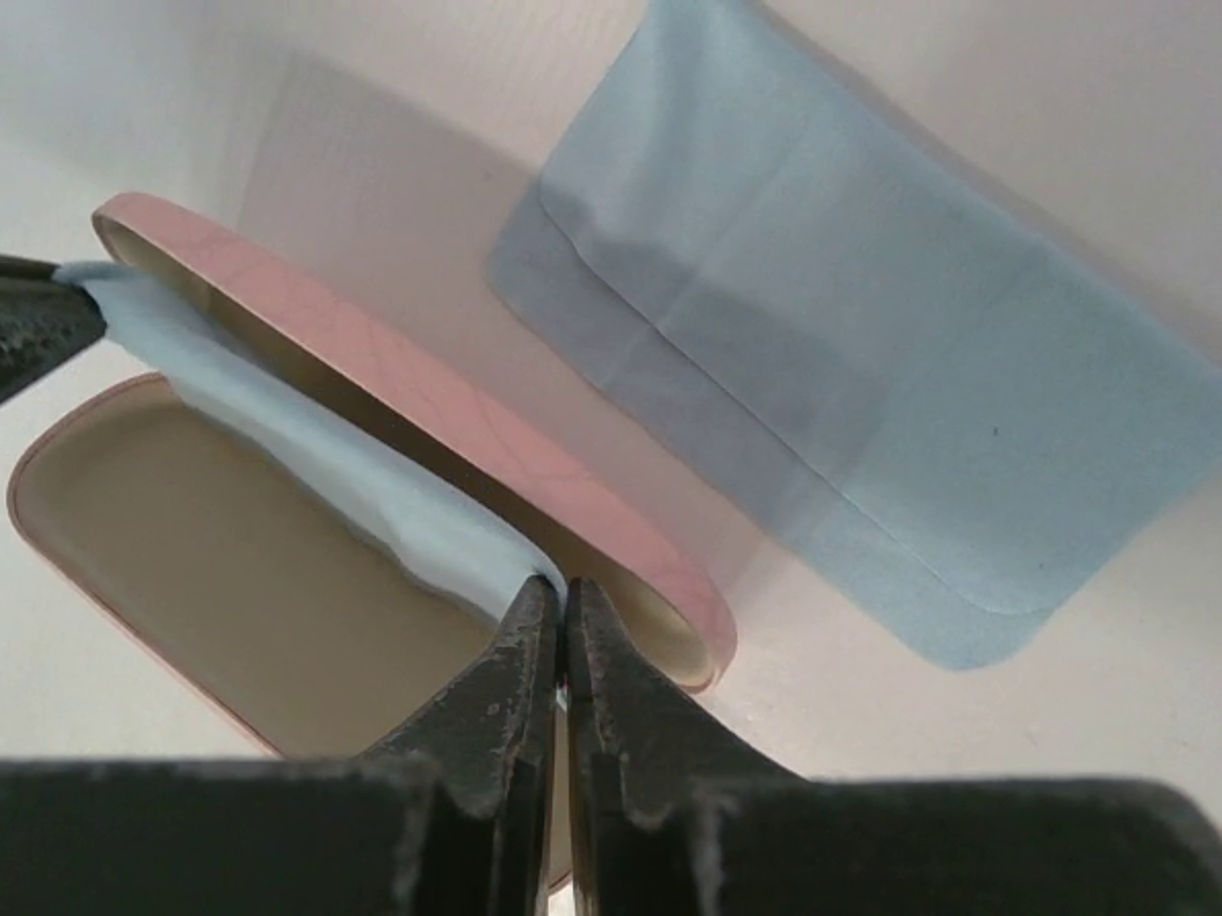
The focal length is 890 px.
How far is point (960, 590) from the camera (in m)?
0.174
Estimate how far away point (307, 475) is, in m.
0.190
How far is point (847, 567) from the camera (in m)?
0.182
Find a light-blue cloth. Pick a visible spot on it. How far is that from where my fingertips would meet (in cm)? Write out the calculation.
Where the fingertips would meet: at (561, 595), depth: about 14.9 cm
Light-blue cloth: at (937, 405), depth: about 17.0 cm
Ahead = object depth - fingertip depth = 17.0 - 14.9 = 2.1 cm
Right of the fingertips: about 7.2 cm
Down from the fingertips: about -3.4 cm
Distance = sqrt(ahead^2 + right^2 + down^2) = sqrt(2.1^2 + 7.2^2 + (-3.4)^2) = 8.2 cm
